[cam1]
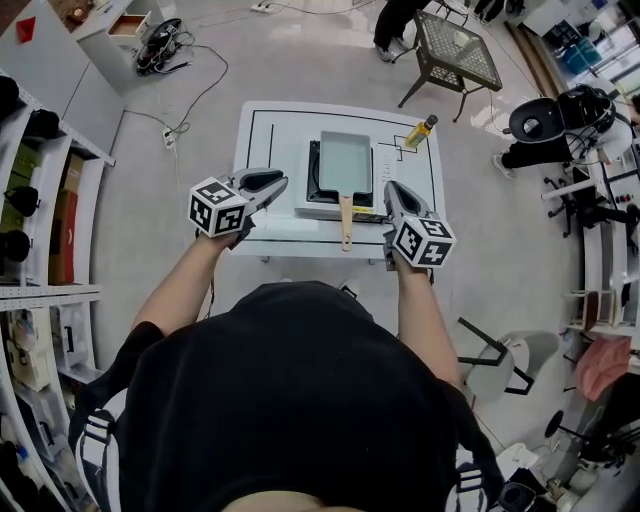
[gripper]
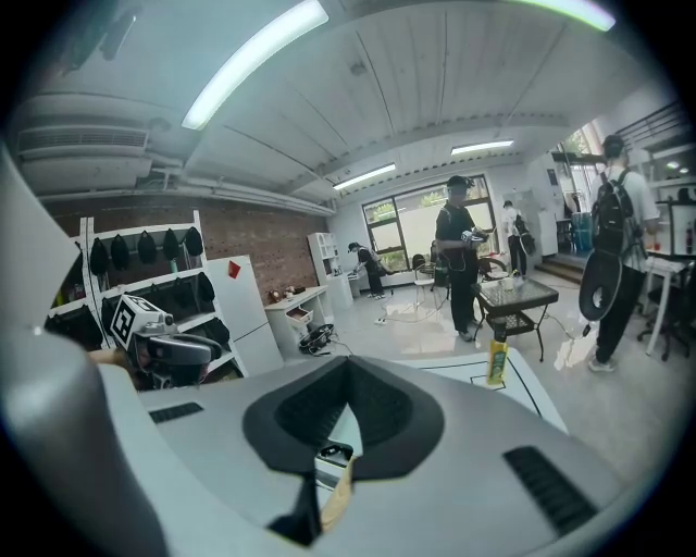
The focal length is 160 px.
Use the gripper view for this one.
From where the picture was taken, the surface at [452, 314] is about 1.72 m away.
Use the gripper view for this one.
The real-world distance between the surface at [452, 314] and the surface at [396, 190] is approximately 3.63 m.
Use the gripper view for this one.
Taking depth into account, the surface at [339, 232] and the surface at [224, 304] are 3.77 m apart.
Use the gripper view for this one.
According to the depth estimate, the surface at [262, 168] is 2.18 m from the camera.
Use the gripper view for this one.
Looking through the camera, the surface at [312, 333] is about 2.55 m away.
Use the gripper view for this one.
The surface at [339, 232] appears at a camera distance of 4.69 m.
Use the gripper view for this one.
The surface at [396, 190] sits 4.07 m from the camera.
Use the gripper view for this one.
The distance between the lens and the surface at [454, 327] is 1.90 m.
